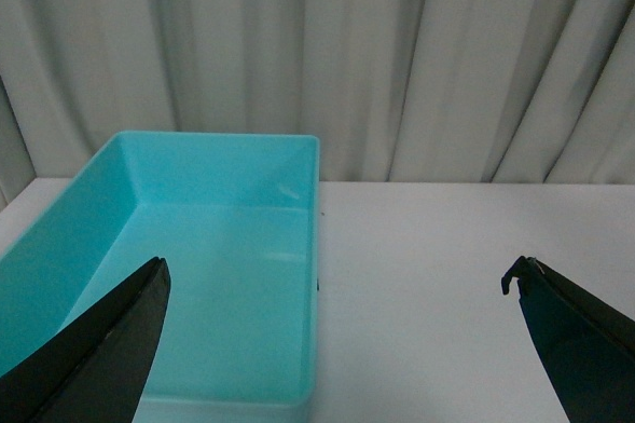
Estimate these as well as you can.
Question: Determine the lateral and vertical displacement of the end effector required to align it with the blue-green box at pixel (222, 283) in the gripper frame.
Answer: Left: 84 mm, then down: 249 mm.

Question: Report the distance the blue-green box at pixel (222, 283) lies ahead of the fingertips along the gripper's heading.
Answer: Approx. 244 mm.

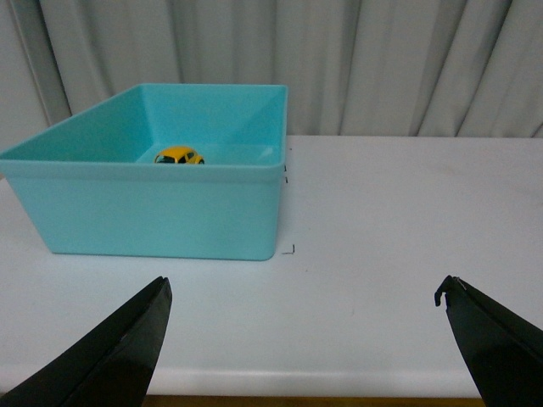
Question: Report the distance the turquoise bin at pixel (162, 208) lies ahead of the fingertips along the gripper's heading.
Answer: Approx. 184 mm.

